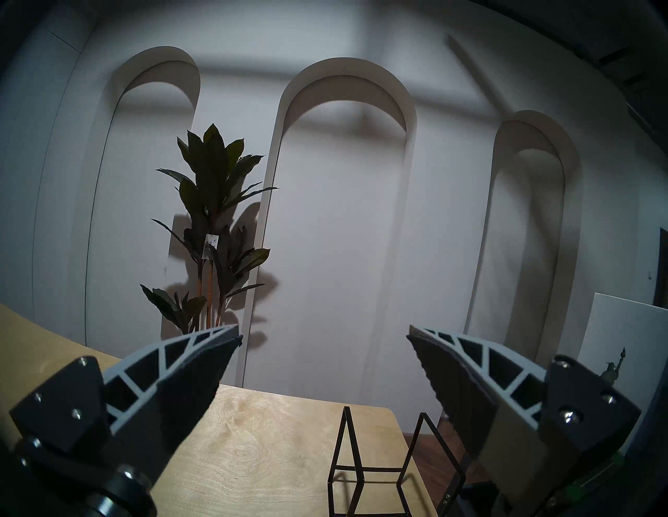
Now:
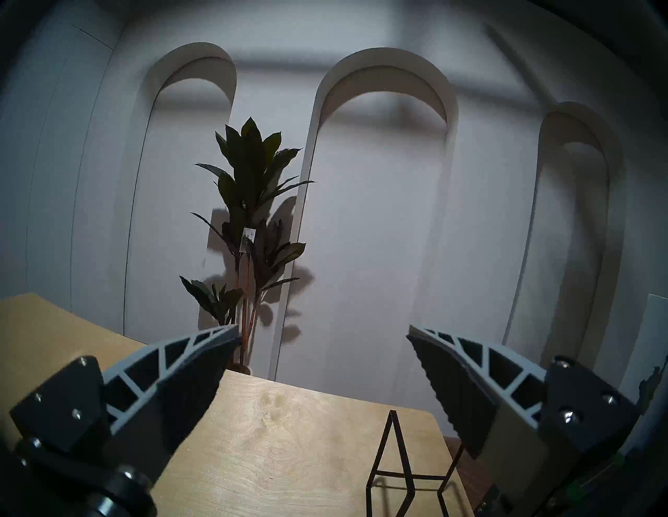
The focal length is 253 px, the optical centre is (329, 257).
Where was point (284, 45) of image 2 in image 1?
[249, 52]
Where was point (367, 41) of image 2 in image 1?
[331, 50]
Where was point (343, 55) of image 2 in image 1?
[307, 64]
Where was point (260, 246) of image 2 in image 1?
[223, 253]
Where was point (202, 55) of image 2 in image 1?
[167, 58]
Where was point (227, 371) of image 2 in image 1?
hidden
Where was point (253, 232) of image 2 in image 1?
[216, 238]
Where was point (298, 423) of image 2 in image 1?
[261, 426]
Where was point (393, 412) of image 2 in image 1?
[346, 408]
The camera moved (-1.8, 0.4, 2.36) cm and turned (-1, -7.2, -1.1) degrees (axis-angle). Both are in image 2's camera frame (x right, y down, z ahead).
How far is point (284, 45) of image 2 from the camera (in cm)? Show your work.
Match in image 1: (249, 52)
Lens distortion: too large to triangulate
Estimated depth ≈ 135.2 cm
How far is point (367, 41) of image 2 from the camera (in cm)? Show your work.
Match in image 1: (331, 50)
Lens distortion: too large to triangulate
Estimated depth ≈ 130.4 cm
